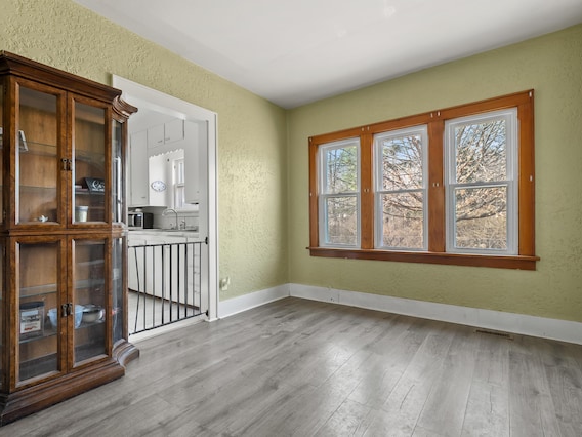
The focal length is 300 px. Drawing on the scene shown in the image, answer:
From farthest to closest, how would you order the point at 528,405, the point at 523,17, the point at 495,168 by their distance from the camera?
the point at 495,168, the point at 523,17, the point at 528,405

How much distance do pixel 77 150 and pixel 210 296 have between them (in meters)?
1.90

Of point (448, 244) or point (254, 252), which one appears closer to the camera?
point (448, 244)

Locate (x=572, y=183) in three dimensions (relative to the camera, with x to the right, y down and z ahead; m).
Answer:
(2.46, -0.31, 2.52)

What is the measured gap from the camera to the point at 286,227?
4478mm

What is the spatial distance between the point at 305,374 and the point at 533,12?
3338 millimetres

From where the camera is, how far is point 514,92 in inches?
109

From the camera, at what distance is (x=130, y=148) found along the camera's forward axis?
5.29m

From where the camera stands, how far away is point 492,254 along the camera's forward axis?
291 cm

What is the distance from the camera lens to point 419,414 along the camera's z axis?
64.0 inches

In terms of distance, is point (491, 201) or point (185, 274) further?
point (185, 274)

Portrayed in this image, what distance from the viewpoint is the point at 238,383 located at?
201 centimetres

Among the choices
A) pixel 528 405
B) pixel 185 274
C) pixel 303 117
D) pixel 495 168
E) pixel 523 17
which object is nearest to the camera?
pixel 528 405

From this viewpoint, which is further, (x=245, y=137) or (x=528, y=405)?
(x=245, y=137)

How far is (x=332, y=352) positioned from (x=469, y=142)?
8.29ft

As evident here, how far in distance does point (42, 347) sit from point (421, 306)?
3307 millimetres

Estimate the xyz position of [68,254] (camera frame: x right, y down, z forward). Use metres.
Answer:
(-1.40, 0.23, 1.93)

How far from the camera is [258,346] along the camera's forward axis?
2.60 metres

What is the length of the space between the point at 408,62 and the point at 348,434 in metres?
3.33

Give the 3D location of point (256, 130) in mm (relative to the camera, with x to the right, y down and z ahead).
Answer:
(-450, -1162, 3972)

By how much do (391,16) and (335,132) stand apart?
1670 millimetres

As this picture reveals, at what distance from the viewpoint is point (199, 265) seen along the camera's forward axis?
139 inches

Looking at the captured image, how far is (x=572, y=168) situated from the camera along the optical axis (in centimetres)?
252
